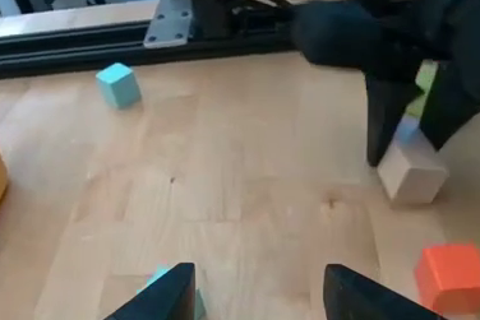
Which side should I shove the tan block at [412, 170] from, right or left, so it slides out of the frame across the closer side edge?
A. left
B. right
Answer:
A
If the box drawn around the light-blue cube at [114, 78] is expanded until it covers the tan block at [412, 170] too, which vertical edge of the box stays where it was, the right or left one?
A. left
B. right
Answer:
A
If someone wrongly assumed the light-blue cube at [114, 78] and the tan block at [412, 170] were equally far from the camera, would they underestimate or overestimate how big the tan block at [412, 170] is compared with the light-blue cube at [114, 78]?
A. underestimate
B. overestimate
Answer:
B
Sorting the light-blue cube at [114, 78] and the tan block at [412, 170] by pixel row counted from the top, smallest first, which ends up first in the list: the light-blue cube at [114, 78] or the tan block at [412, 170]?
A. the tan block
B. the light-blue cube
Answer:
B
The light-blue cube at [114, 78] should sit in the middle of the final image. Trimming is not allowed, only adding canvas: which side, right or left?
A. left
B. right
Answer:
A
